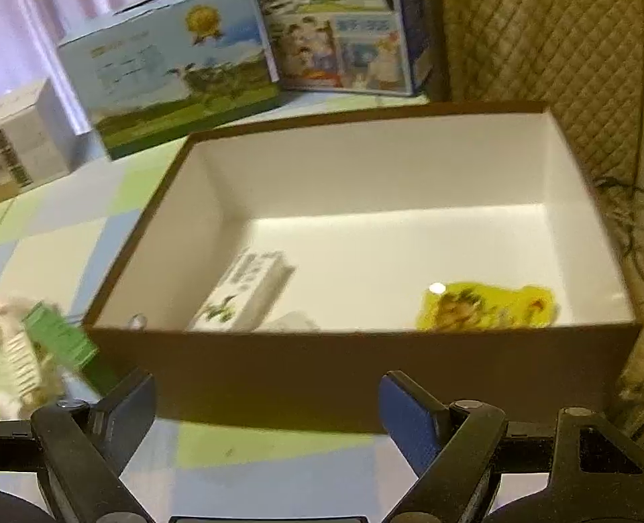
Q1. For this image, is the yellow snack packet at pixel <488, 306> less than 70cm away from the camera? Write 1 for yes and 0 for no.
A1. 1

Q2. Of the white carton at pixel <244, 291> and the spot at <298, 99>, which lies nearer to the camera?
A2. white carton at pixel <244, 291>

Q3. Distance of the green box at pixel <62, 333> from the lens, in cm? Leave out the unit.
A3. 38.7

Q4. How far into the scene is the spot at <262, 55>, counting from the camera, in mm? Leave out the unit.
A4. 657

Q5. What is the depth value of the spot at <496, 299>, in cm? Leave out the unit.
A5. 38.8

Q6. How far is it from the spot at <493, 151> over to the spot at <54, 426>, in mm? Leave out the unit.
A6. 433

